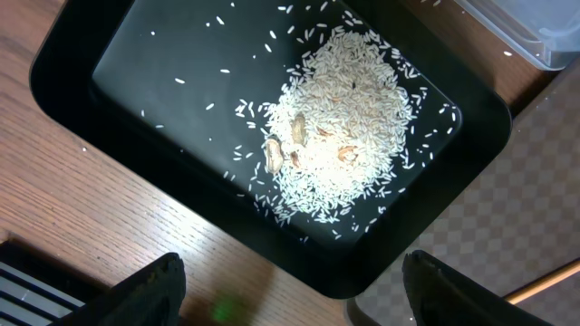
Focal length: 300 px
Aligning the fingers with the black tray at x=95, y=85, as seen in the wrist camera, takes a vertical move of 2.9 cm up.
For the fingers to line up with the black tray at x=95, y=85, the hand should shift 14.5 cm to the left.
